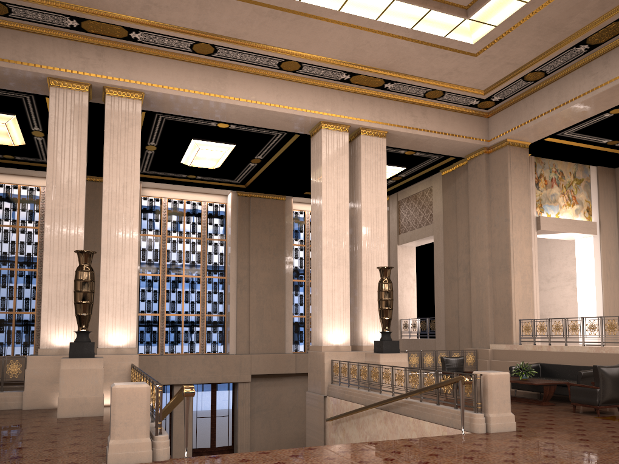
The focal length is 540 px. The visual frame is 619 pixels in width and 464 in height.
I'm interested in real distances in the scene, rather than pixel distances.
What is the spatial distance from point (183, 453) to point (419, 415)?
36.0 ft

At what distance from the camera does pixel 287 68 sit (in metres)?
12.4

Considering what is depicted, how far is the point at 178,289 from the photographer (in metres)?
18.2

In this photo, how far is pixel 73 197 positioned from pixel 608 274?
1450 centimetres

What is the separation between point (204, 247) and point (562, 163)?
11682mm

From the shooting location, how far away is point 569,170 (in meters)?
15.9

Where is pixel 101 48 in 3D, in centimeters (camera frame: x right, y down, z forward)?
(-416, -363, 1119)

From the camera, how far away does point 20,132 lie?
547 inches

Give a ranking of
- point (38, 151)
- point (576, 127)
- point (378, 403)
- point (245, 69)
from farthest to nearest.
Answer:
point (38, 151)
point (576, 127)
point (245, 69)
point (378, 403)

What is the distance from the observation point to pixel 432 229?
17.0 meters

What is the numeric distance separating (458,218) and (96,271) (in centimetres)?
1115

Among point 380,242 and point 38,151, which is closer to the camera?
point 380,242

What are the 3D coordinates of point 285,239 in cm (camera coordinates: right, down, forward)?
(-87, 28, 1932)

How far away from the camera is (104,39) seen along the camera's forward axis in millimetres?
11187

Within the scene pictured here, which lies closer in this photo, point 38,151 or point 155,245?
point 38,151

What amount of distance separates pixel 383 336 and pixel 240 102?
5943 mm

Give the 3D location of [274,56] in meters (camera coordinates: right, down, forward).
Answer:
(-0.73, -3.69, 11.84)

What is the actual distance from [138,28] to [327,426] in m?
8.94

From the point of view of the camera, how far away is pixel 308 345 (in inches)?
771

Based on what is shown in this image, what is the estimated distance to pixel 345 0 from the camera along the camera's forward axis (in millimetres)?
10148

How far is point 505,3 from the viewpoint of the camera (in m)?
10.2

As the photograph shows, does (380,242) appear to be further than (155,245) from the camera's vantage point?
No

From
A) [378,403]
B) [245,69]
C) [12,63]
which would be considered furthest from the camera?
[245,69]
